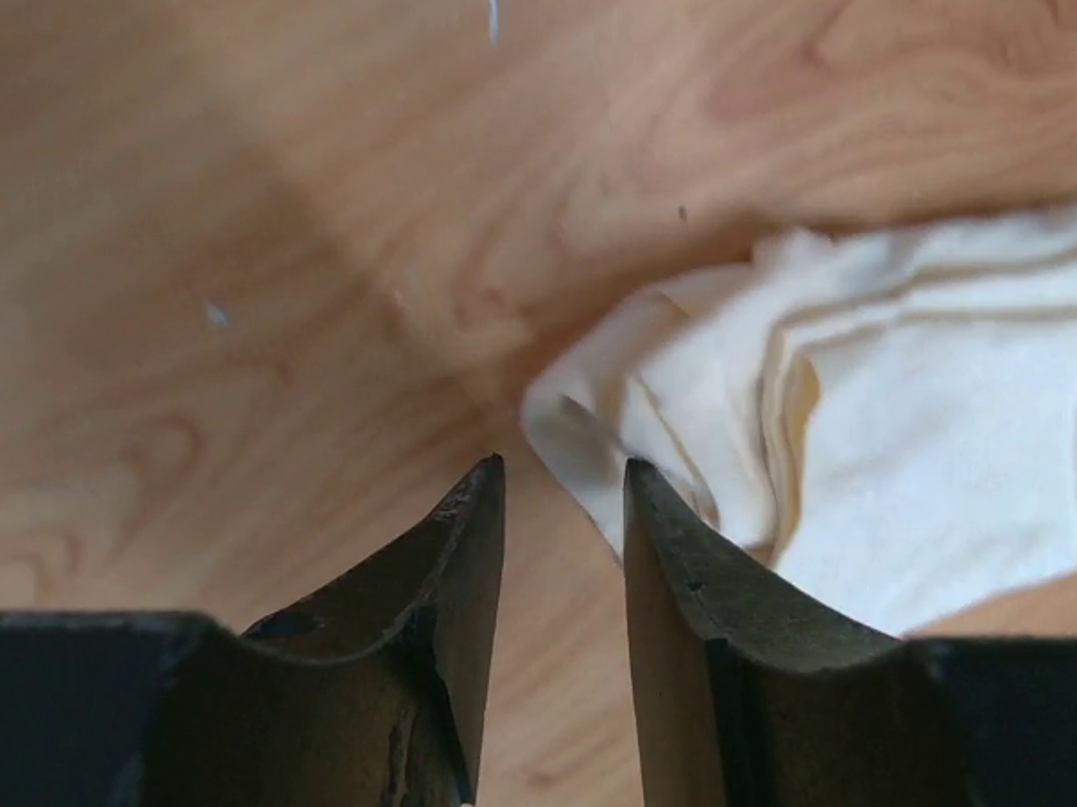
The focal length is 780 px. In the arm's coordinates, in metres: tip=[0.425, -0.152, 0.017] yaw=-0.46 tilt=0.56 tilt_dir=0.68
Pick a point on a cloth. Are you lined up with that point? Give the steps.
Cloth: at (975, 402)
Where the gripper would land: (558, 467)
Error right in the picture ≈ 0.092 m
Error up in the picture ≈ 0.008 m
Picture right, in the arm's axes = (cos(yaw), sin(yaw)) = (cos(-0.46), sin(-0.46)) = (0.896, -0.444)
Picture up, in the arm's axes = (-sin(yaw), cos(yaw)) = (0.444, 0.896)
Move = error right × picture right + error up × picture up = 0.092 × (0.896, -0.444) + 0.008 × (0.444, 0.896) = (0.086, -0.034) m
Target = tip + move = (0.425, -0.152) + (0.086, -0.034) = (0.511, -0.186) m
Length of the move = √(0.086² + (-0.034)²) = 0.092 m
Lined up (within 0.02 m)? 0.092 ≥ 0.02, so no
